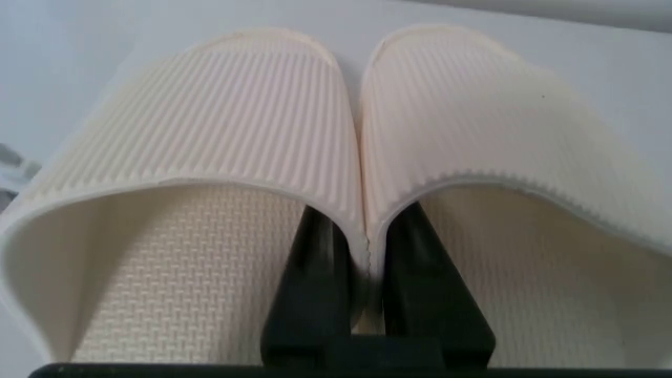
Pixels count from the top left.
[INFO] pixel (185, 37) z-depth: 0.234 metres
